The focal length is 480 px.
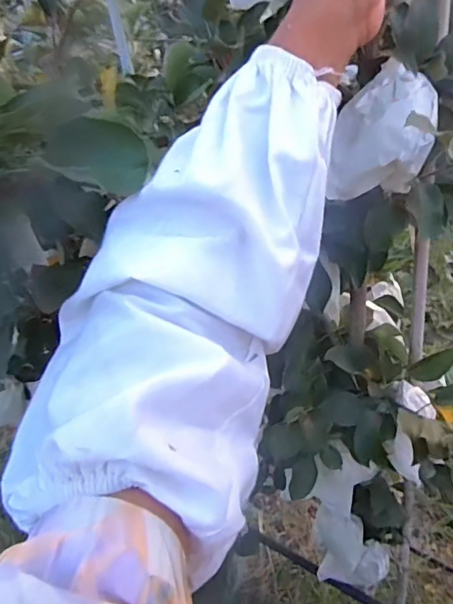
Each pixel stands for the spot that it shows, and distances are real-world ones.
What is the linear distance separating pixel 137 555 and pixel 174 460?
36mm

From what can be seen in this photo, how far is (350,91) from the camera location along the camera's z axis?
1.587ft

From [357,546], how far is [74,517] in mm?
766

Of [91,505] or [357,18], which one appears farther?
[357,18]

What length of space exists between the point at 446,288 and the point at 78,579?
1062 mm

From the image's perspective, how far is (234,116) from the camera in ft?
0.773

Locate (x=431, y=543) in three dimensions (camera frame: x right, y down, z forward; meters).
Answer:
(0.565, 0.665, 1.320)

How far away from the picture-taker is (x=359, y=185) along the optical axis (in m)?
0.455

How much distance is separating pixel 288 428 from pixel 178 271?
1.188ft

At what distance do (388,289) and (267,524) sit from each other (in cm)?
79.2

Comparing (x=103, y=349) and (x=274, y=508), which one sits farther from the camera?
(x=274, y=508)

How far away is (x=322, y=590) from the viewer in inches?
42.49

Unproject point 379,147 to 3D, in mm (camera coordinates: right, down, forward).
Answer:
(136, -137, 425)

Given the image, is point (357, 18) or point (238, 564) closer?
point (357, 18)

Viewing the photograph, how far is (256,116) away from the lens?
0.237m

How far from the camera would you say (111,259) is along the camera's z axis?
0.239 meters

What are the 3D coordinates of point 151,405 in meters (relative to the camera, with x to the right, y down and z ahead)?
(-0.030, 0.042, 0.194)

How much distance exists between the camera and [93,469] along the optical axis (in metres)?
0.205

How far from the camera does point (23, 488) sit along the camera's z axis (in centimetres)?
22.3

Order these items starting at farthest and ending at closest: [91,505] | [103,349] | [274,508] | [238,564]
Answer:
1. [274,508]
2. [238,564]
3. [103,349]
4. [91,505]

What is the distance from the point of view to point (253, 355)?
0.275 meters

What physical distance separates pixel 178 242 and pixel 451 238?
942 millimetres

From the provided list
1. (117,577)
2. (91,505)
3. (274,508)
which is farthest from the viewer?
(274,508)
